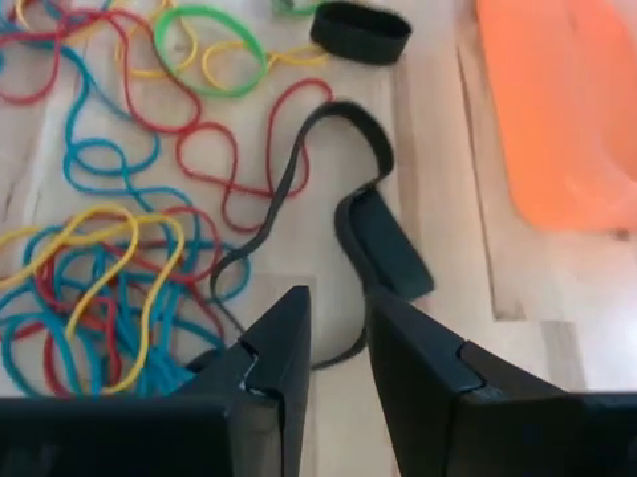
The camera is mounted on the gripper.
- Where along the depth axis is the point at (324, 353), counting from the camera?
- About 19 centimetres from the camera.
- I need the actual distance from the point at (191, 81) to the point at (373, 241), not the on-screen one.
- I get 13 centimetres.
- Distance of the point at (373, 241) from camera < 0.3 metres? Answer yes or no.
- yes
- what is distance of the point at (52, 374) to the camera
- Maybe 17 centimetres.
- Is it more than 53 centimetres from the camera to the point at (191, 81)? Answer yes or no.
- no
